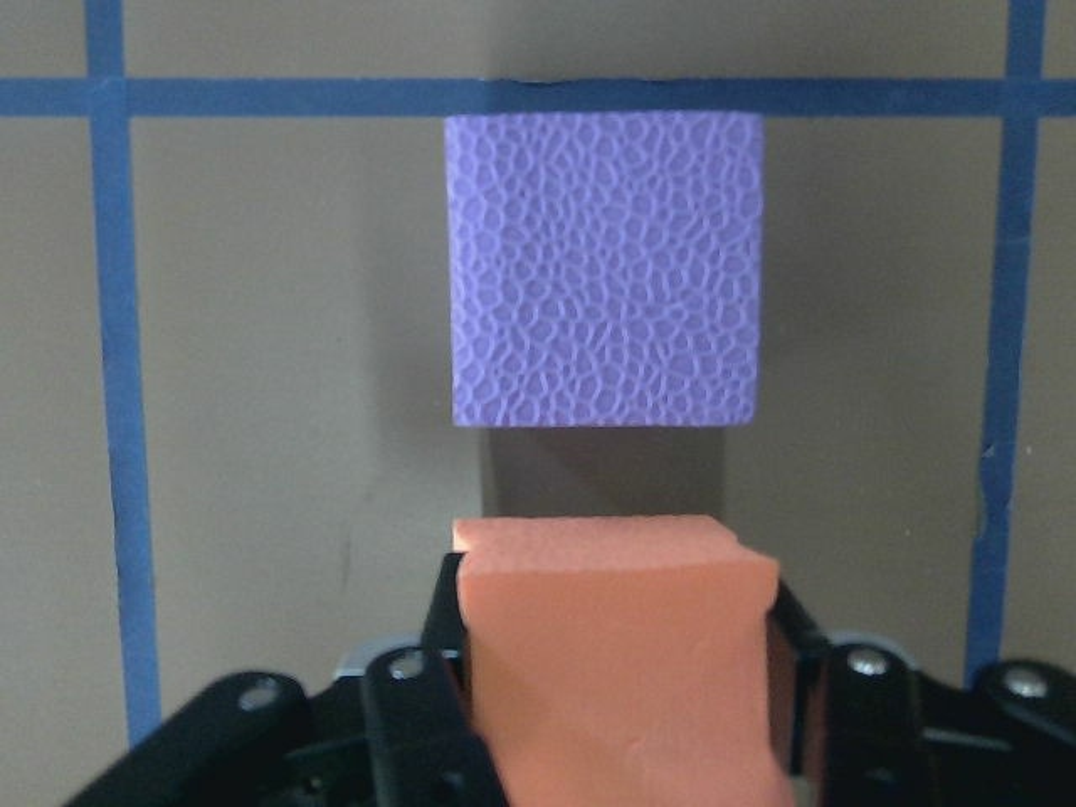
**Question:** In the frame, which way do you look from the purple block located at (604, 268) to find the orange block located at (614, 656): down or up?
**Answer:** down

**Question:** Is the width of the purple block located at (604, 268) greater than 10 cm? Yes or no?
**Answer:** no

